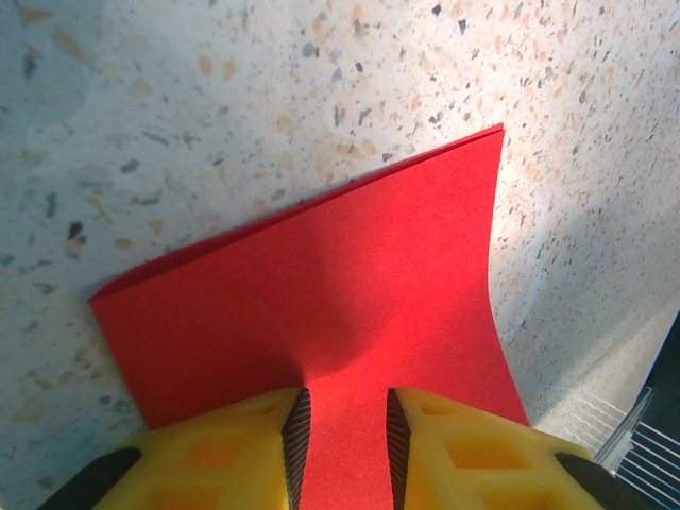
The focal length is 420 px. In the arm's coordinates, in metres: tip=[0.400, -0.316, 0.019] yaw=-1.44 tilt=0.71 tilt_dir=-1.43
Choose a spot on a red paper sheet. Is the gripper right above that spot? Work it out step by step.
Red paper sheet: pixel (351, 296)
Going straight down, the gripper lands at: (331, 393)
Error right in the picture ~ 0.005 m
Error up in the picture ~ 0.025 m
Picture right, in the arm's axes = (cos(yaw), sin(yaw)) = (cos(-1.44), sin(-1.44)) = (0.130, -0.991)
Picture up, in the arm's axes = (-sin(yaw), cos(yaw)) = (0.991, 0.130)
Move = error right * picture right + error up * picture up = 0.005 * (0.130, -0.991) + 0.025 * (0.991, 0.130) = (0.025, -0.002) m
Target = tip + move = (0.400, -0.316) + (0.025, -0.002) = (0.425, -0.318) m
Length of the move = sqrt(0.025**2 + (-0.002)**2) = 0.025 m
Lined up (within 0.02 m)? 0.025 >= 0.02, so no
